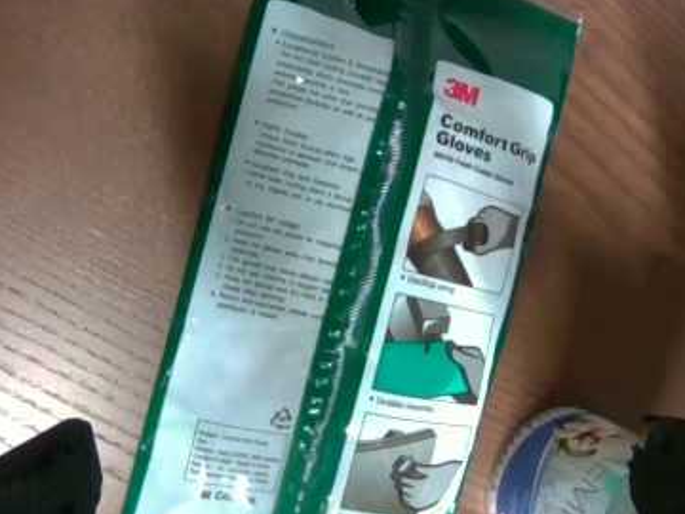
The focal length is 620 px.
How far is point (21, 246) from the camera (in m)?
0.217
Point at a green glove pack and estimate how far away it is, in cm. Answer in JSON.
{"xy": [396, 99], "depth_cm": 24.0}
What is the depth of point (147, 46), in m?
0.226
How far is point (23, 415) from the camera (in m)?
0.220
